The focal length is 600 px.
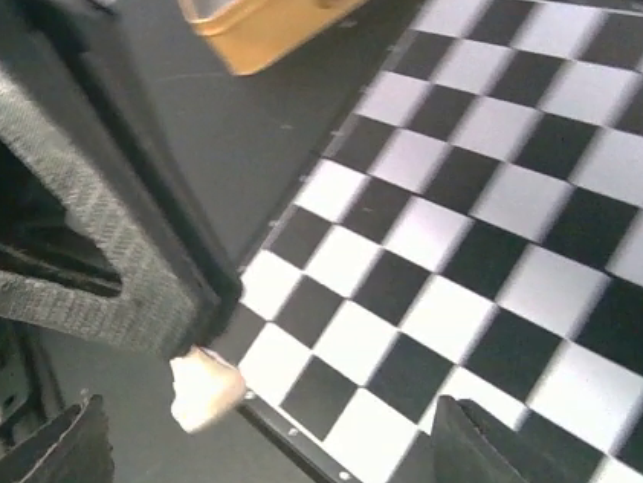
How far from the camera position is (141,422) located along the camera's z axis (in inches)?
13.47

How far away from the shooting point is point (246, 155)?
0.399 metres

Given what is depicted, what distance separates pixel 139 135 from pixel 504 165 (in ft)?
0.712

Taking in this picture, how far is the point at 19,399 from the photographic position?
378 millimetres

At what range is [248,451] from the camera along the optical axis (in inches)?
12.03

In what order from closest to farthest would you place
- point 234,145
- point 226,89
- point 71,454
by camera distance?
1. point 71,454
2. point 234,145
3. point 226,89

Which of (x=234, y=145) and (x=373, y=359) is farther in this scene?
(x=234, y=145)

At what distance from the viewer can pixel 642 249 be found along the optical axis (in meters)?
0.256

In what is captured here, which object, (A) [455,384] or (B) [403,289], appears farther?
(B) [403,289]

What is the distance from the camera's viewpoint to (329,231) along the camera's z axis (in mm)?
325

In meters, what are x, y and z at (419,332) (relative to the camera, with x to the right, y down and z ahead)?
(0.044, 0.041, 0.280)

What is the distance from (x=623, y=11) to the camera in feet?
1.001

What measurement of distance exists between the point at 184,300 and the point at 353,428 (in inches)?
7.46

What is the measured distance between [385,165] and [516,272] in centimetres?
9.3

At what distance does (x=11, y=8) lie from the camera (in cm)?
10.6

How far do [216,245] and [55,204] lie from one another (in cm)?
5.1

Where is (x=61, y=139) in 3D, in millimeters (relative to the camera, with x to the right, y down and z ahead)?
(-45, -18, 98)

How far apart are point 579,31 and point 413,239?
0.441ft

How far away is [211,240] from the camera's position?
4.64 inches

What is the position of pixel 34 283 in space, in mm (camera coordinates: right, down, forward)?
(-54, 8, 107)

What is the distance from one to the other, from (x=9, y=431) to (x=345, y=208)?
0.890ft

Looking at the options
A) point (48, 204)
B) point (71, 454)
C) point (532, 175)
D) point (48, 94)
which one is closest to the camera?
point (71, 454)

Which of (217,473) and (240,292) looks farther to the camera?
(217,473)
